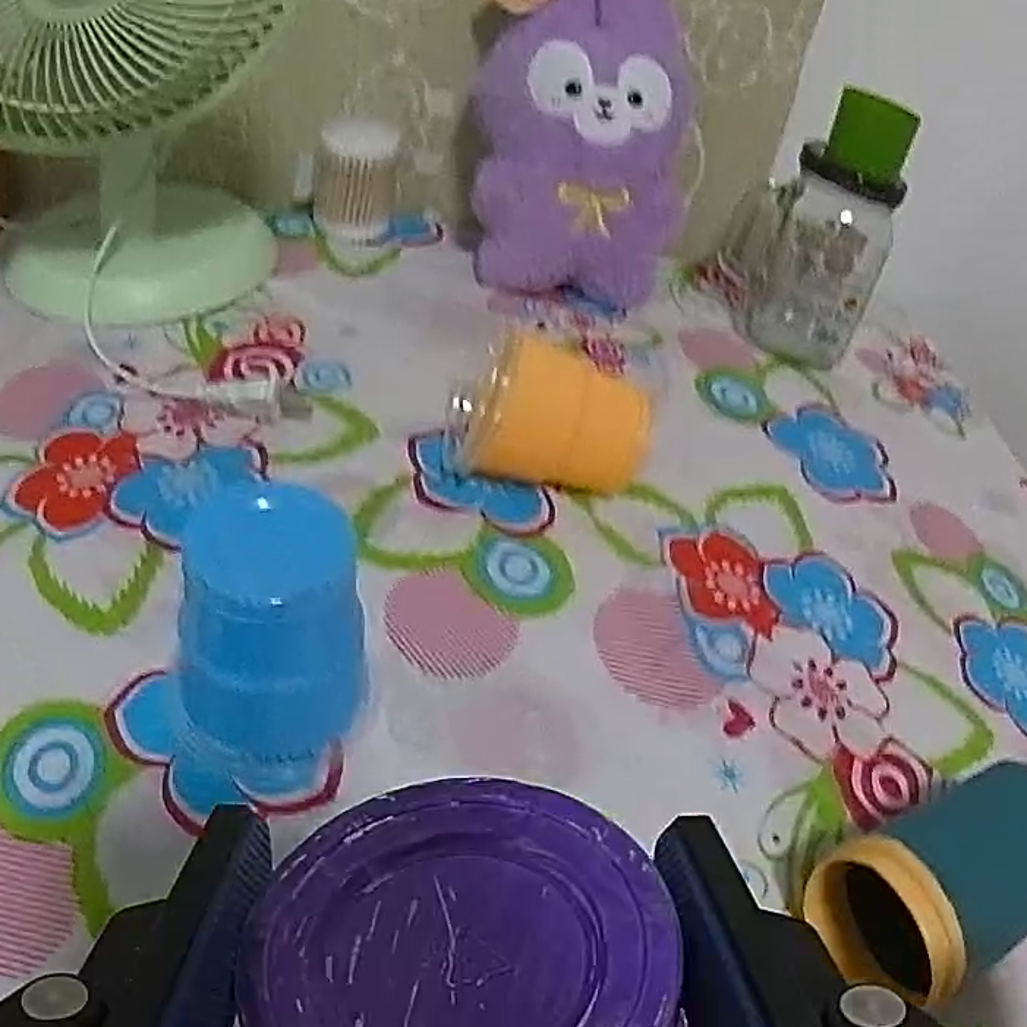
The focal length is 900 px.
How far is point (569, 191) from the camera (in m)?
0.51
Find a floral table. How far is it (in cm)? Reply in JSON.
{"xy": [592, 627], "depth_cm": 37.1}
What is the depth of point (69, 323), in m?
0.47
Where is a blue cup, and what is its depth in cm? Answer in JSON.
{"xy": [270, 639], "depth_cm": 26.2}
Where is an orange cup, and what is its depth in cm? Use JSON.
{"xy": [555, 429], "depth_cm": 38.6}
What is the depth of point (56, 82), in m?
0.34
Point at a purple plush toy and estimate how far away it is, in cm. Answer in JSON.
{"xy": [583, 135], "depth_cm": 49.2}
